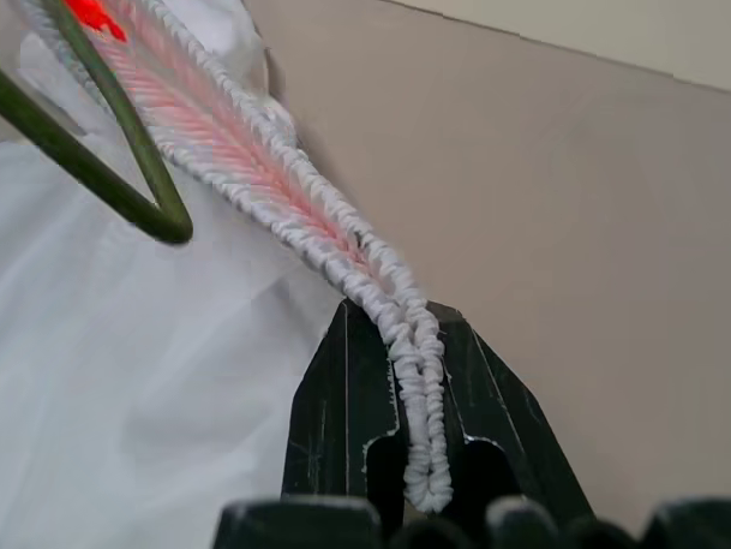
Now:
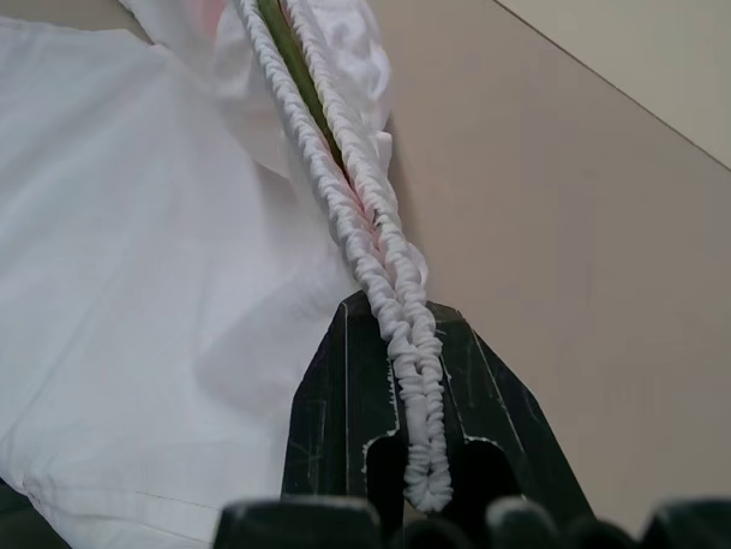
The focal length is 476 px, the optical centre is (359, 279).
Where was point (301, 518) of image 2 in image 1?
on the gripper
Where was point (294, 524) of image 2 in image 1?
on the gripper
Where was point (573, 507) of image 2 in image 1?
on the gripper
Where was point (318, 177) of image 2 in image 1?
moved
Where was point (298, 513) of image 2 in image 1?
on the gripper
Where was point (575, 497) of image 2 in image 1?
on the gripper
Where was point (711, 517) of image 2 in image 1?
on the gripper
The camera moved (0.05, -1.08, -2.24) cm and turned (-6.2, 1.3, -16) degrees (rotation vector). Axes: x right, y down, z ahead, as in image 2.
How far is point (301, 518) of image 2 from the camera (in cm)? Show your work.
Match in image 1: it moves with the camera, so can't triangulate
Estimated depth: about 4.7 cm
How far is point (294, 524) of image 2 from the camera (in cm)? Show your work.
Match in image 1: it moves with the camera, so can't triangulate
Estimated depth: about 4.6 cm
